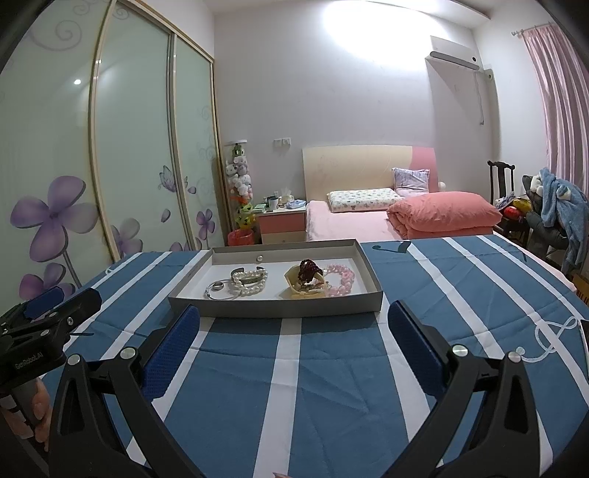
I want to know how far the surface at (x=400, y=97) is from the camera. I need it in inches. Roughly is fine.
Roughly 75 in.
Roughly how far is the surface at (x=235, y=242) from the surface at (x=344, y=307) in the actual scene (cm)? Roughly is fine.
approx 189 cm
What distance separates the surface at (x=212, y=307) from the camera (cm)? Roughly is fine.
Maybe 30 cm.
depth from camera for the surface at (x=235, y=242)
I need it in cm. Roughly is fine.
Depth: 208 cm.
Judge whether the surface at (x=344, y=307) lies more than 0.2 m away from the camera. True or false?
true
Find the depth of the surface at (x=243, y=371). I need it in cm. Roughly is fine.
Maybe 22 cm.
